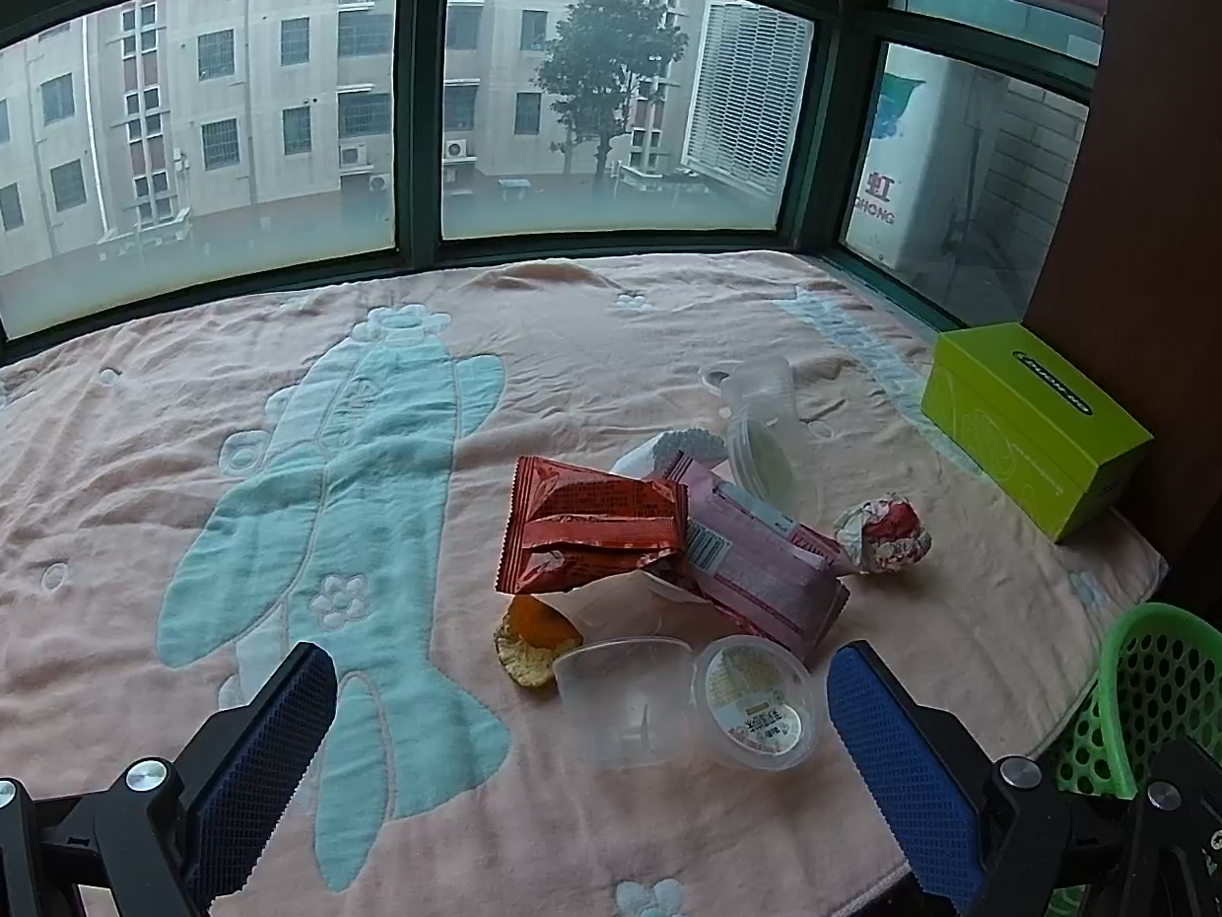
[INFO] the packet located at [579, 525] width: 6 cm
[INFO] the packet located at [579, 525] len: 9 cm
[INFO] closer to camera (the packet located at [579, 525] vs the lime-green box): the packet
[INFO] the lime-green box located at [1061, 450] ↔ the snack wrapper located at [881, 534] distance: 21 cm
